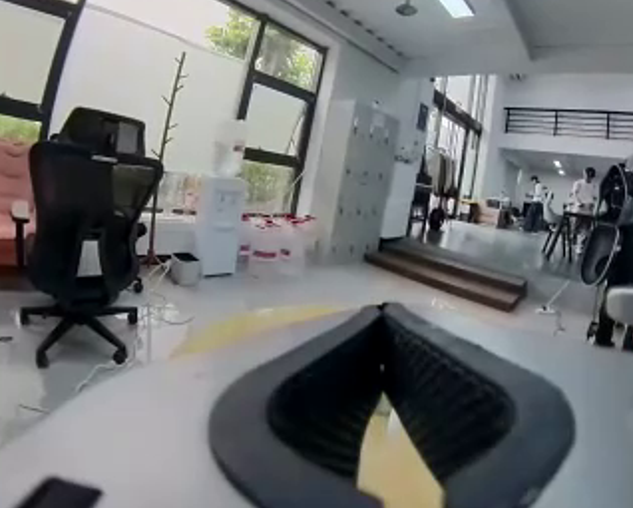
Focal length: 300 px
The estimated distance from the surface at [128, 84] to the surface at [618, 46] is 5.0 m.
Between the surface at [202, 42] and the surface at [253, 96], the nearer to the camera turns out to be the surface at [202, 42].
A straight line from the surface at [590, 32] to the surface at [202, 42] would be 4.1 m long.
